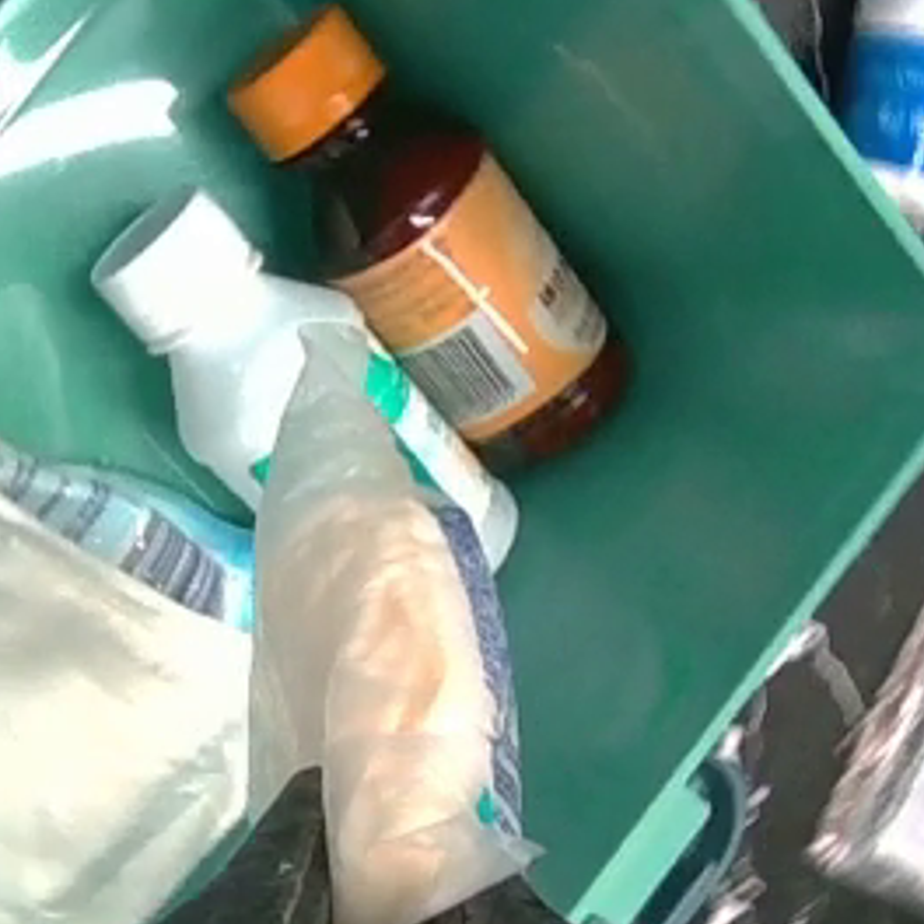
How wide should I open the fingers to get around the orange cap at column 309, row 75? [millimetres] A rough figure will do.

Approximately 19 mm

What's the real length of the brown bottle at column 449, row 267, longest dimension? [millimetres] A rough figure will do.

Approximately 101 mm

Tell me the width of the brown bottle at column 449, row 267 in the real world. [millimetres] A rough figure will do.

Approximately 39 mm

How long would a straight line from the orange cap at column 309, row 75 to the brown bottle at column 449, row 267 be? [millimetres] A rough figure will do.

Approximately 45 mm

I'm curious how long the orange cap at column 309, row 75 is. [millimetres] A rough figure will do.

Approximately 29 mm

